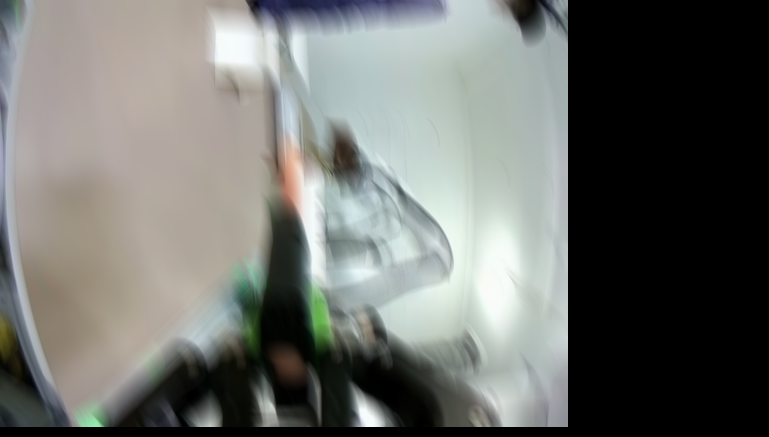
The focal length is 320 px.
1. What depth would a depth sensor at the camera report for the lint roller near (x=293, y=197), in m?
That's 0.20 metres.
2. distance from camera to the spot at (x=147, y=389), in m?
Depth: 0.08 metres.
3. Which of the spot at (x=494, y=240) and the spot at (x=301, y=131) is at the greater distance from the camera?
The spot at (x=494, y=240).
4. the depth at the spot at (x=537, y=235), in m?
I'd say 2.08 metres.
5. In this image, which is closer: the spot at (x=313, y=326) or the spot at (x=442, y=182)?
The spot at (x=313, y=326) is the nearer one.
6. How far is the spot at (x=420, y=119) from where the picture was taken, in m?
Depth: 3.79 metres.
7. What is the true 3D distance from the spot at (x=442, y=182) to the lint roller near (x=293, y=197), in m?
Best guess: 4.18 metres.
